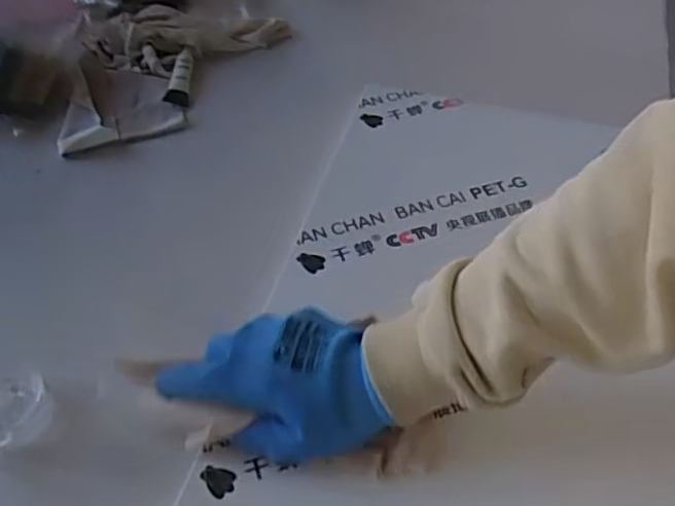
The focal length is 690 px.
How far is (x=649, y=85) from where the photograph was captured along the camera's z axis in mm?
1314

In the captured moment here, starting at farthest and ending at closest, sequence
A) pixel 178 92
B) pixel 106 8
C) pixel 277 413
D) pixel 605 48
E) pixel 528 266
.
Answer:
pixel 605 48, pixel 106 8, pixel 178 92, pixel 277 413, pixel 528 266

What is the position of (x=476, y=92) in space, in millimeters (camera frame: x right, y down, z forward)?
(248, -286, 1218)

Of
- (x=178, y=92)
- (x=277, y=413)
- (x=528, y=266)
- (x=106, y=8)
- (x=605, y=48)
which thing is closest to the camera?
(x=528, y=266)

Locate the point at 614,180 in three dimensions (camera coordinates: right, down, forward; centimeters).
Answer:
(14.2, -3.7, 35.2)

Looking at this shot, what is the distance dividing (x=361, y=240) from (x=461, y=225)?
89 millimetres

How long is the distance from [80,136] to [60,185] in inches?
2.07

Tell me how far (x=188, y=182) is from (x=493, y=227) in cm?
30.9

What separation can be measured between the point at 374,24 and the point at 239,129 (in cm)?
37.3

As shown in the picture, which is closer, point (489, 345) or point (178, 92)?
point (489, 345)

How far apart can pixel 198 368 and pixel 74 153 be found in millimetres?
341

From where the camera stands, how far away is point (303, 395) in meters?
0.425

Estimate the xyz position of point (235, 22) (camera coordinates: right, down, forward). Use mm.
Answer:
(-125, -281, 835)

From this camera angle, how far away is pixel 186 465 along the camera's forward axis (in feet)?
1.486

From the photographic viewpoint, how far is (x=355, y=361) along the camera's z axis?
0.430 meters

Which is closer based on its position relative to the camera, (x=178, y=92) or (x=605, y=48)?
(x=178, y=92)

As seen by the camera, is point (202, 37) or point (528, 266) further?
point (202, 37)

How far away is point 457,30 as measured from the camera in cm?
107.4

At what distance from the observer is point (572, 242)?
36.2 centimetres

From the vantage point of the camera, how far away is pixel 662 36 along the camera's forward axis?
122.7 cm

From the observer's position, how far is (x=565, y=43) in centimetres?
117.7

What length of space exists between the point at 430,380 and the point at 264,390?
0.104 meters

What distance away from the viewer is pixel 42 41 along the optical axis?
77.5 centimetres
